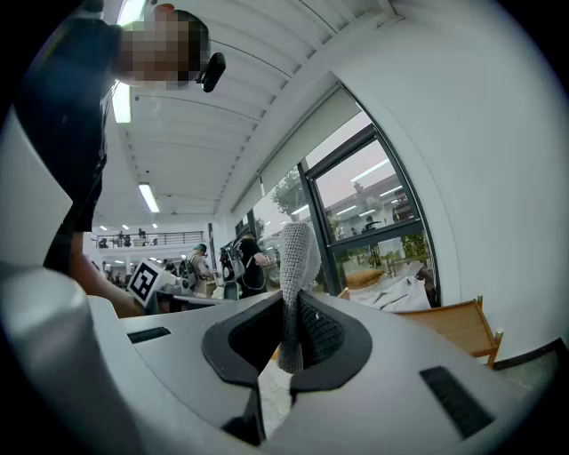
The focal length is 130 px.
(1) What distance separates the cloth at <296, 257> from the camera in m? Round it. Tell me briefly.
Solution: Roughly 0.1 m.
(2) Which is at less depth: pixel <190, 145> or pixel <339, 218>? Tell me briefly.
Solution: Pixel <339, 218>, I think.
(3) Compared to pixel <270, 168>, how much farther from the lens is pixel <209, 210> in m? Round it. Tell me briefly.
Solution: Estimated 1.7 m.
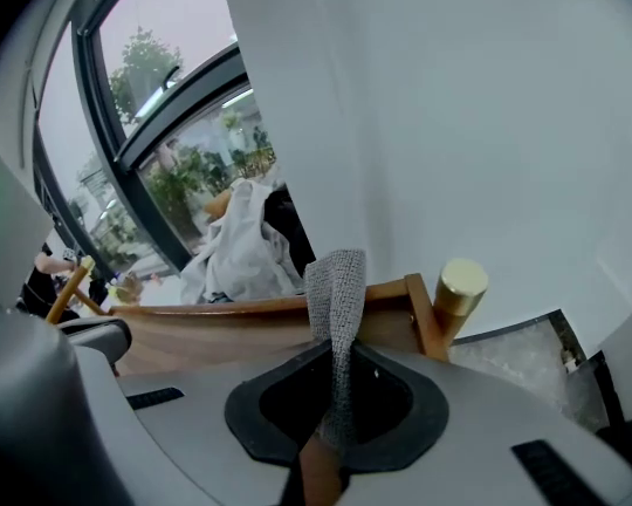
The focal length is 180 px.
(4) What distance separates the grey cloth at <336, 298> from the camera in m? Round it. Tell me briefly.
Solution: Roughly 0.1 m.
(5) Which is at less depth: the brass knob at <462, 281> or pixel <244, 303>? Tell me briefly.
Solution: The brass knob at <462, 281>, I think.
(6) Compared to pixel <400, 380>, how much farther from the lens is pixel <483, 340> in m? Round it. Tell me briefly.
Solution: Estimated 0.4 m.
